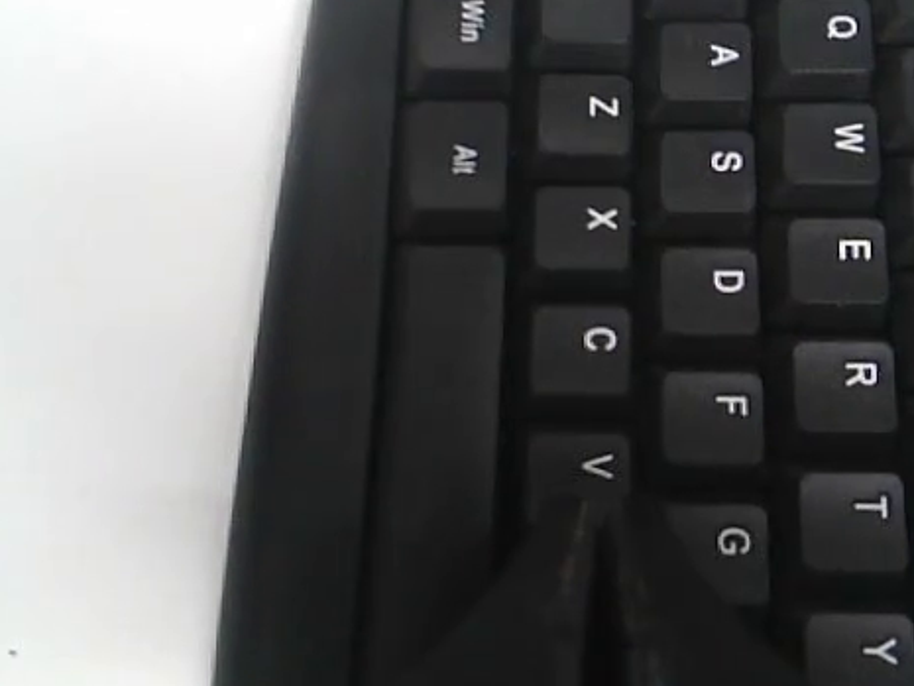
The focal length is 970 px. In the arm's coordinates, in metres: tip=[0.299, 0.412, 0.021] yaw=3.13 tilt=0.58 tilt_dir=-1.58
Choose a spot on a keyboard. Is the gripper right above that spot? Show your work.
Keyboard: pixel (789, 228)
Going straight down, the gripper lands at: (597, 616)
Gap right in the image: about 0.028 m
Gap up in the image: about 0.057 m
Image right, in the arm's axes = (cos(yaw), sin(yaw)) = (cos(3.13), sin(3.13)) = (-1.000, 0.012)
Image up, in the arm's axes = (-sin(yaw), cos(yaw)) = (-0.012, -1.000)
Move = gap right * image right + gap up * image up = 0.028 * (-1.000, 0.012) + 0.057 * (-0.012, -1.000) = (-0.029, -0.057) m
Goal = tip + move = (0.299, 0.412) + (-0.029, -0.057) = (0.270, 0.355) m
Length of the move = sqrt((-0.029)^2 + (-0.057)^2) = 0.064 m
Lined up (within 0.02 m)? 0.064 >= 0.02, so no
